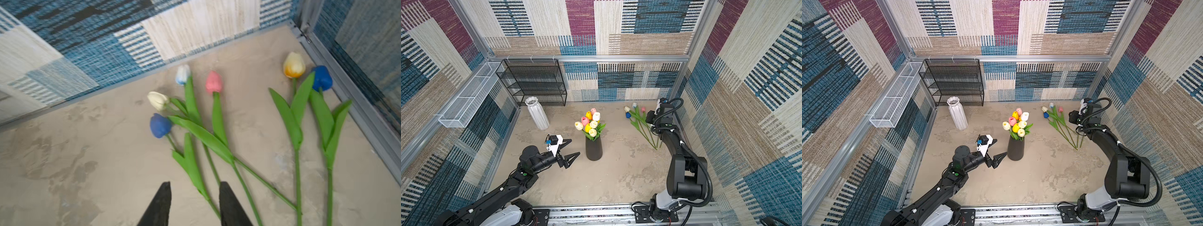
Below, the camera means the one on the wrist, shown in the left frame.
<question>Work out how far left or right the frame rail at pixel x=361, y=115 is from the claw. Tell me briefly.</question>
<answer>Something like 28.2cm right.</answer>
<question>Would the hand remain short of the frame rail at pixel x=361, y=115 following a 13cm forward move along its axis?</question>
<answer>Yes</answer>
